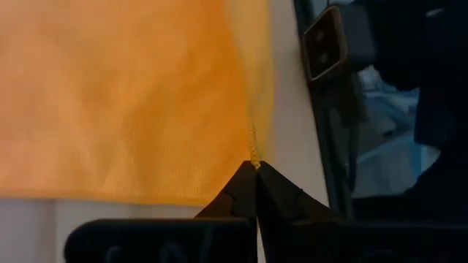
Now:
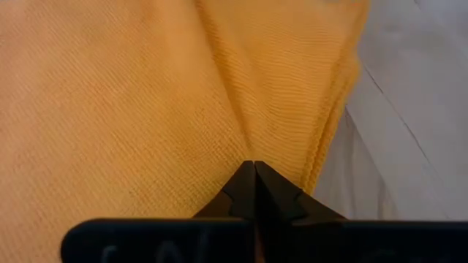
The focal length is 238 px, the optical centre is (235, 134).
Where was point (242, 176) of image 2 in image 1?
on the gripper
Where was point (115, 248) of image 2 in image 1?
on the gripper
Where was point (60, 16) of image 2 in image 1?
out of view
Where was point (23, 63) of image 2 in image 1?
out of view
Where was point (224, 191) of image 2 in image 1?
on the gripper
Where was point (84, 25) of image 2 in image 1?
out of view
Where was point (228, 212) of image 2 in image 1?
on the gripper
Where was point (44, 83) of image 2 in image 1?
out of view
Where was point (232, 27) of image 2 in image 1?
out of view
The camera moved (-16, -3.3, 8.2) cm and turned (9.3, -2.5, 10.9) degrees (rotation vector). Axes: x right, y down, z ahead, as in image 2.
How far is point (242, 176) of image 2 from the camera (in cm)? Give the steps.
Match in image 1: it moves with the camera, so can't triangulate
Depth by eye: about 8.6 cm
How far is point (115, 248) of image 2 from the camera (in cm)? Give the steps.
Match in image 1: it moves with the camera, so can't triangulate
Depth by eye: about 3.5 cm
